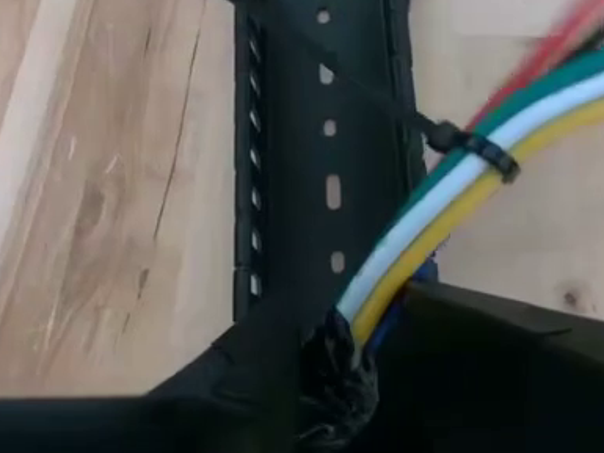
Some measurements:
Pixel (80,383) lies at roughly 17 cm from the camera.
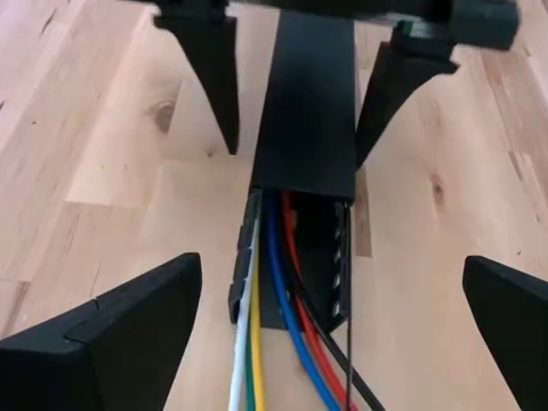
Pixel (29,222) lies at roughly 21 cm from the camera.
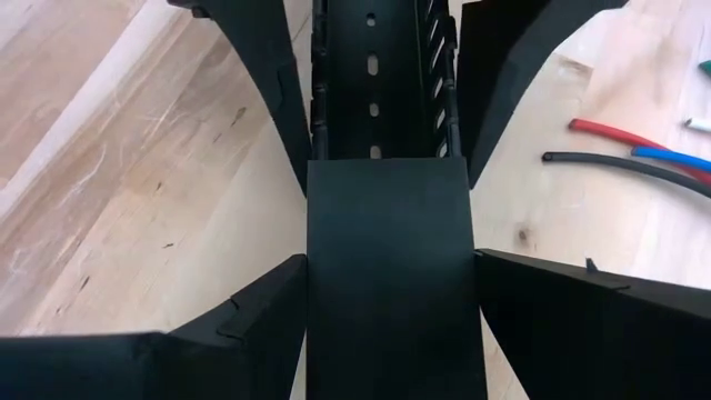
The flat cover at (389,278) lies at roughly 10 cm from the camera.
